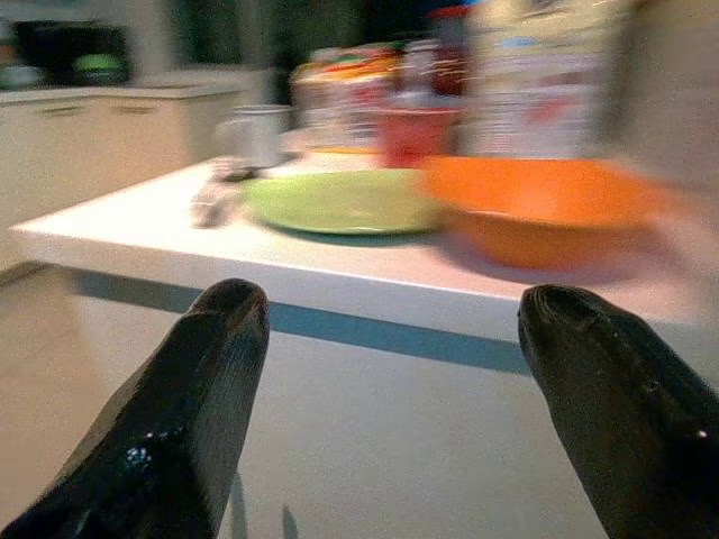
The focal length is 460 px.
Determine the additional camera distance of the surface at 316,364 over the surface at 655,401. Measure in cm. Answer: 30.1 cm.
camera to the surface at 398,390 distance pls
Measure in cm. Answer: 34.5 cm.
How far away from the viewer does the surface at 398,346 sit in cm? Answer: 32.7 cm.
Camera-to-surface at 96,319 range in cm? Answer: 43.5 cm.
